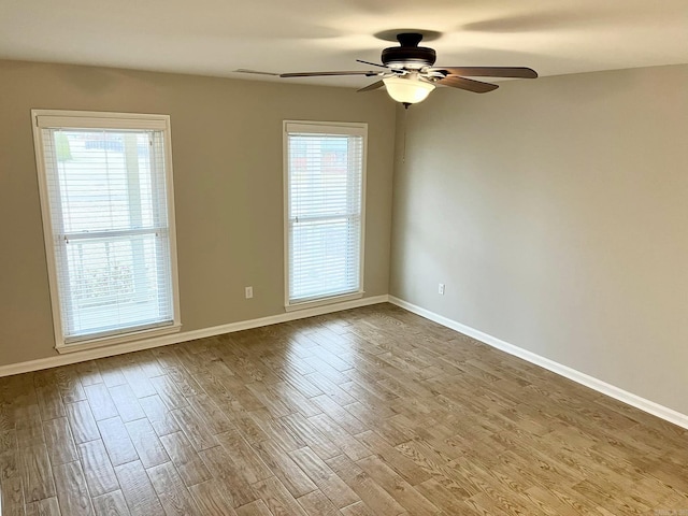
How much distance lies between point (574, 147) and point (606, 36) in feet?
4.71

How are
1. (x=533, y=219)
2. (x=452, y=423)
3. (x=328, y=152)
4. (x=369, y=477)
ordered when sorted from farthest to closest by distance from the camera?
1. (x=328, y=152)
2. (x=533, y=219)
3. (x=452, y=423)
4. (x=369, y=477)

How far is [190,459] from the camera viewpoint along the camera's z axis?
2.90m

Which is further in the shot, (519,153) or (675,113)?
(519,153)

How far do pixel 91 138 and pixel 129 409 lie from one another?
6.63 ft

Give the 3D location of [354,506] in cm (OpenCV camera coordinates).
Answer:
(5, 124, 254)

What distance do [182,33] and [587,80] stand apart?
2.75 m

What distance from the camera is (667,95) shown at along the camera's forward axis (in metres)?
3.22

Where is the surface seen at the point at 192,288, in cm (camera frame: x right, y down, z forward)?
(-134, 27, 454)

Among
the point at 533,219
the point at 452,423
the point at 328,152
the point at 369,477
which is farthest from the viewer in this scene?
the point at 328,152

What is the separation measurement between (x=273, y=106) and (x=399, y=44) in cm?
210

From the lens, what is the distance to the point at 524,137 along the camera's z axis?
4.11 meters

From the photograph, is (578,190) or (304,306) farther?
(304,306)

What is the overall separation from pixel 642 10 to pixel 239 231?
3.51 metres

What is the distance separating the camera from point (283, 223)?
4914 millimetres

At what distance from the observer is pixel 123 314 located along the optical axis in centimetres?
427

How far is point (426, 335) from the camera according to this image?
481 cm

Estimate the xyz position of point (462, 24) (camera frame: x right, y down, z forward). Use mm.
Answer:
(532, -1047, 2285)

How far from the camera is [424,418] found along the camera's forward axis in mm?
3373

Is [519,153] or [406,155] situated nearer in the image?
[519,153]

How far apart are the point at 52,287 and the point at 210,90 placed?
2007 mm

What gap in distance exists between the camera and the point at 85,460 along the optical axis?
113 inches

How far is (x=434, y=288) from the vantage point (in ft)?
17.0
